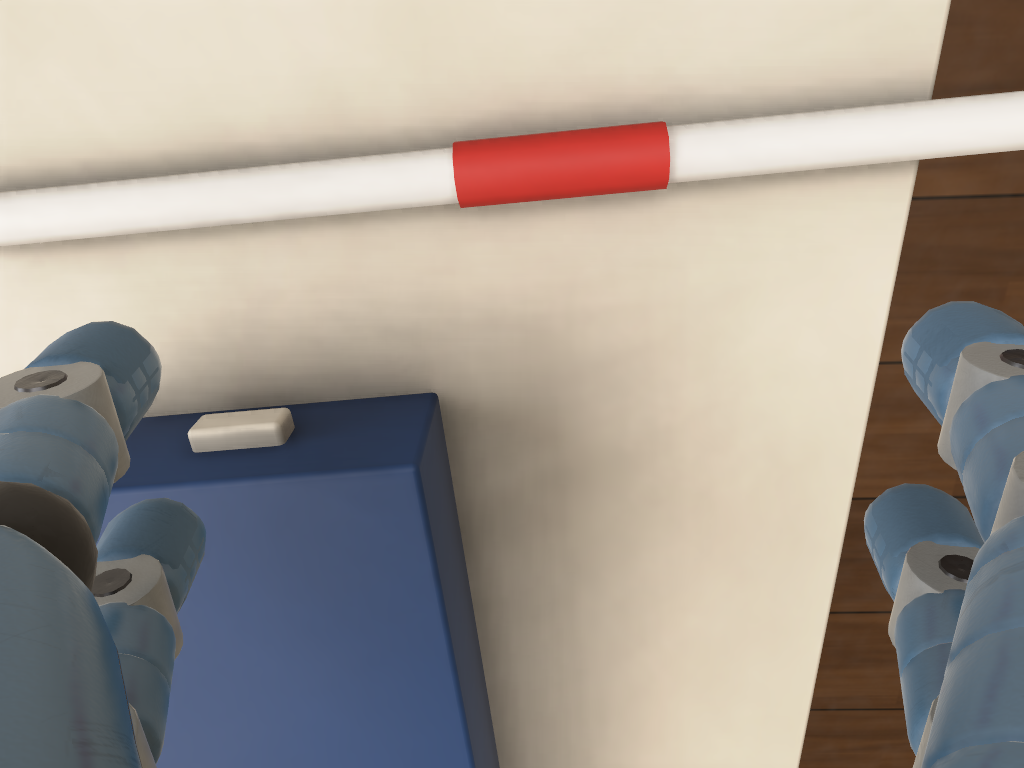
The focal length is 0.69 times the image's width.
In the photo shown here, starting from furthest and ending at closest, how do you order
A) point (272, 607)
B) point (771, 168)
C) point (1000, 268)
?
point (1000, 268) > point (272, 607) > point (771, 168)

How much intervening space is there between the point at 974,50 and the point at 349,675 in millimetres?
1029

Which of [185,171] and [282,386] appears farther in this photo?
[282,386]

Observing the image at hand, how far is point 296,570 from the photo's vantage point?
0.219 metres

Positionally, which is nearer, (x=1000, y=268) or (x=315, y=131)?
(x=315, y=131)

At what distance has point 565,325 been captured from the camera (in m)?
0.237

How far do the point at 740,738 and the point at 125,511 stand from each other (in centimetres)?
28.4

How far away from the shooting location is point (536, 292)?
23.2 centimetres

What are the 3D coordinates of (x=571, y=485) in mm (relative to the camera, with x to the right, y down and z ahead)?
(22, 37, 263)

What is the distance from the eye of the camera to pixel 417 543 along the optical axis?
214 millimetres

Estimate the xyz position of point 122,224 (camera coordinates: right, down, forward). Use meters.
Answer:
(-0.115, -0.047, 0.211)

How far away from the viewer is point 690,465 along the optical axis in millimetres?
258

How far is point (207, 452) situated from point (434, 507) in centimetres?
7.3

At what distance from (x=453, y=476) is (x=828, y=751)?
148.7 centimetres

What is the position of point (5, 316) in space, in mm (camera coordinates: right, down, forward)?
(-170, -23, 240)

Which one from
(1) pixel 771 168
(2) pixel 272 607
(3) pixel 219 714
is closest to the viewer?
(1) pixel 771 168

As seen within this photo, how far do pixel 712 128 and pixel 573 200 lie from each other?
0.045m

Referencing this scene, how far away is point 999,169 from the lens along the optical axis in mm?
939

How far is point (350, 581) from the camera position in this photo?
221mm

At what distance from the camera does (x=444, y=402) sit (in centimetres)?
25.0

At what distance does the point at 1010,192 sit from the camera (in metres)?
0.951

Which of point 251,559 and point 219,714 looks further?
point 219,714

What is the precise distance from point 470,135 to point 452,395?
0.283ft
